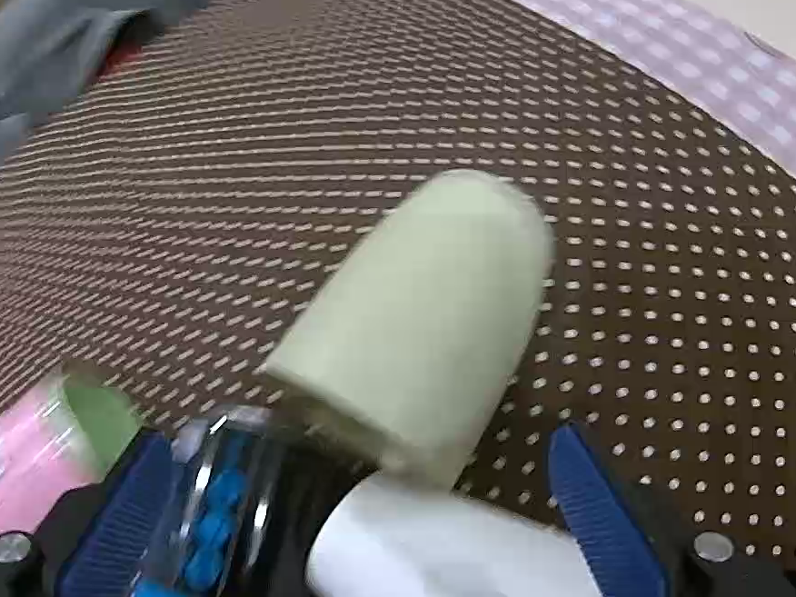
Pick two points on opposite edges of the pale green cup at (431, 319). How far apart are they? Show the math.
Real span ≈ 7.2 cm
Endpoints: (341, 262), (516, 372)
Span in pixels = sqrt((516 - 341)^2 + (372 - 262)^2) = 207 px
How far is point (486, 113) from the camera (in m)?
0.301
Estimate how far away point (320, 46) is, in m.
0.390
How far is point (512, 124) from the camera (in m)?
0.290
